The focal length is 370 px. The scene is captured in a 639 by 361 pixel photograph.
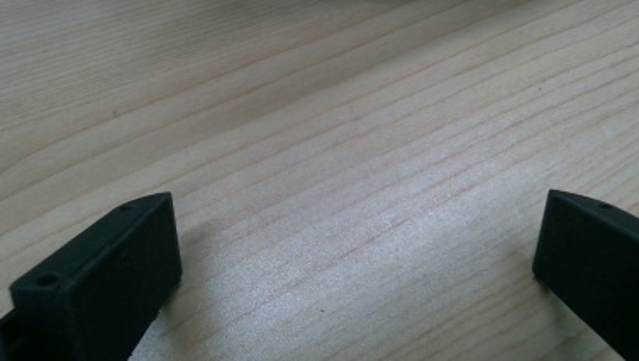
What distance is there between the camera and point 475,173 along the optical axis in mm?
133

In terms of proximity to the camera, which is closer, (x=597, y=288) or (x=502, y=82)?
(x=597, y=288)

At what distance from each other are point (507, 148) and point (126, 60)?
161 millimetres

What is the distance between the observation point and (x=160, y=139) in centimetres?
14.0

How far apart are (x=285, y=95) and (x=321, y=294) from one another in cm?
8.0

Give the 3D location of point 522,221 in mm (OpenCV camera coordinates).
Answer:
(69, 14, 124)

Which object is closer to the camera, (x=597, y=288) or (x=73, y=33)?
(x=597, y=288)

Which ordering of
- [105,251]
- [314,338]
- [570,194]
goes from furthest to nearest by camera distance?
[314,338]
[570,194]
[105,251]

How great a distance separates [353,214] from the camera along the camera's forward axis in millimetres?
126

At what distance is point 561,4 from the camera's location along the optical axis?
0.175 meters

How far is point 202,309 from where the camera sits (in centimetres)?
11.1

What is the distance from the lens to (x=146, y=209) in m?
0.080

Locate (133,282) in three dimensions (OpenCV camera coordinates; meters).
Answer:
(-0.037, 0.020, 0.073)

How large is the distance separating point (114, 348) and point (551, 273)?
98 mm

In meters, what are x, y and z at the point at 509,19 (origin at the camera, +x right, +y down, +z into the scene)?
(0.088, -0.074, 0.170)

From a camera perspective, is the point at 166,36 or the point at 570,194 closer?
the point at 570,194

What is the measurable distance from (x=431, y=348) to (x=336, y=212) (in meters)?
0.050

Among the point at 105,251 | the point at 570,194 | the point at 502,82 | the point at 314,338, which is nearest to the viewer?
the point at 105,251

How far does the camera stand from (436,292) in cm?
11.3

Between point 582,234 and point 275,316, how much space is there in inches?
3.22

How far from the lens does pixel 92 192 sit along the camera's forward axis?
0.426 ft

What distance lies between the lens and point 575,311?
0.271ft

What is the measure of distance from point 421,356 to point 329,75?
110 mm
